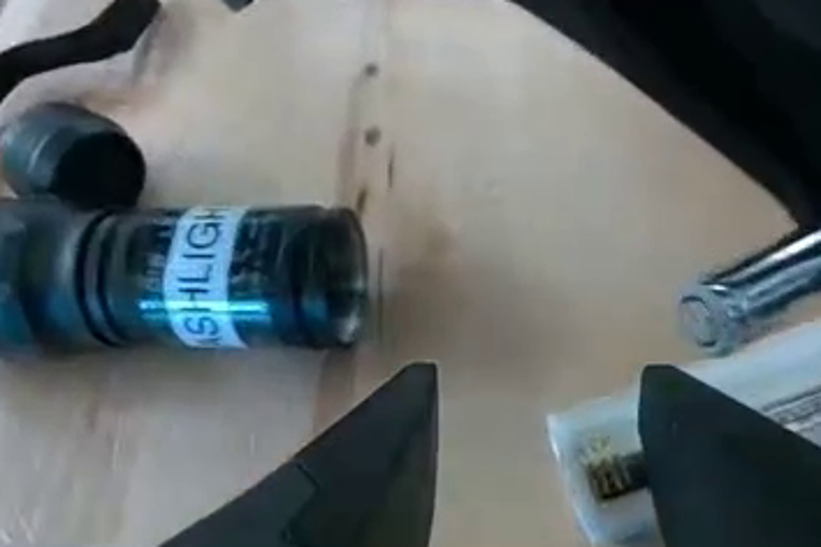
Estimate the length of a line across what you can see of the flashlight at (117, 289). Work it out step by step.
Physical span: about 2.7 cm
Endpoints: (115, 209), (119, 346)
Span in pixels = sqrt((119 - 115)^2 + (346 - 209)^2) = 137 px
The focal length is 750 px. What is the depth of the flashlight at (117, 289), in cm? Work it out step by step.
Depth = focal length * physical span / span in pixels = 750 * 2.7 / 137 = 14.8 cm
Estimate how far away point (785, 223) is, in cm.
15.2
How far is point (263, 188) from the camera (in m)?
0.186
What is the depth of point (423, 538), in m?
0.090
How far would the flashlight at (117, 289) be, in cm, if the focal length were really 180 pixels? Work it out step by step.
Depth = focal length * physical span / span in pixels = 180 * 2.7 / 137 = 3.5 cm
